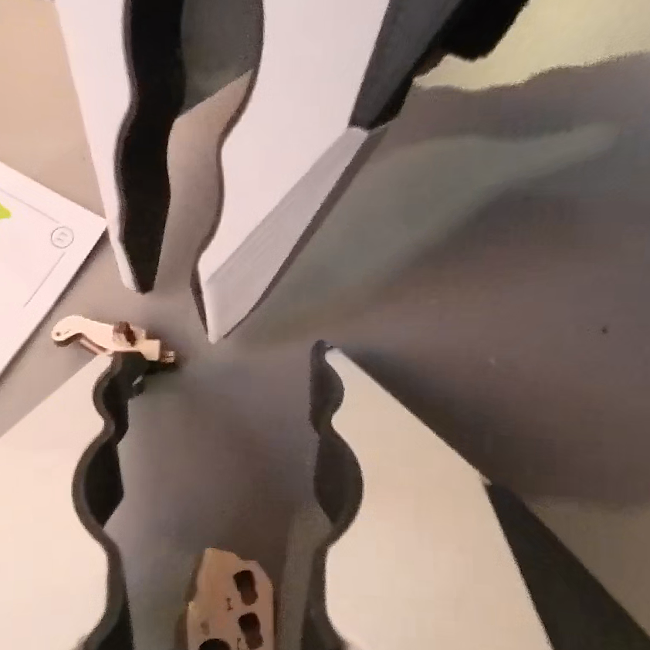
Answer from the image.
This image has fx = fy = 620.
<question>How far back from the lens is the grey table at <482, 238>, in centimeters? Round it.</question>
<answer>I'd say 19 centimeters.</answer>
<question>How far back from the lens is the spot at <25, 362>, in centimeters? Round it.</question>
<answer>I'd say 15 centimeters.</answer>
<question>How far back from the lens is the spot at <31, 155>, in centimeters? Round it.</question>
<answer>I'd say 17 centimeters.</answer>
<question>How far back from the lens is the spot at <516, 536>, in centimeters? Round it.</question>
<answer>I'd say 9 centimeters.</answer>
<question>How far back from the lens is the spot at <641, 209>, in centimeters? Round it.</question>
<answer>I'd say 20 centimeters.</answer>
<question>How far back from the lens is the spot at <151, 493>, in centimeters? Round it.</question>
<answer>I'd say 14 centimeters.</answer>
